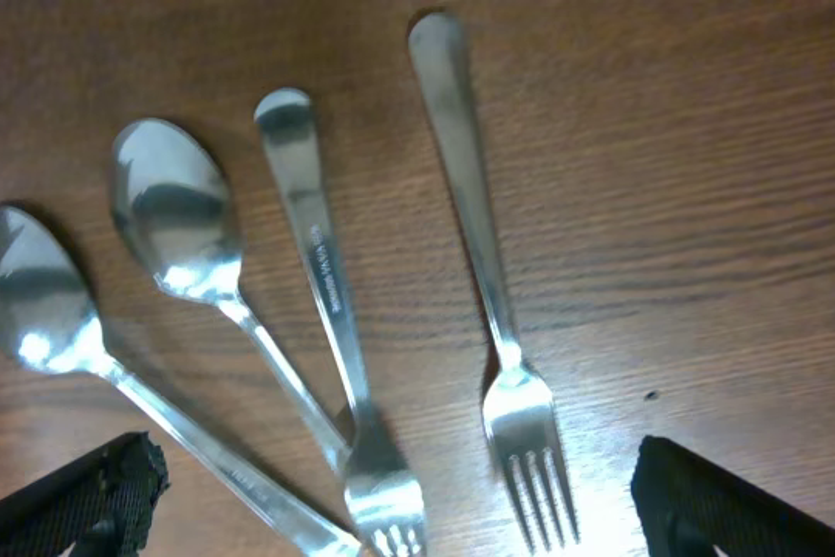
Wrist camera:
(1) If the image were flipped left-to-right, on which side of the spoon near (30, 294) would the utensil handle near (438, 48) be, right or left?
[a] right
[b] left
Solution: b
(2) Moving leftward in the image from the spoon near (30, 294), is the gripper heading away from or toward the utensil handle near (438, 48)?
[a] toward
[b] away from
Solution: b
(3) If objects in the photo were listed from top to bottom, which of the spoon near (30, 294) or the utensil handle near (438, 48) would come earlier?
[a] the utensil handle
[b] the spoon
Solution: a
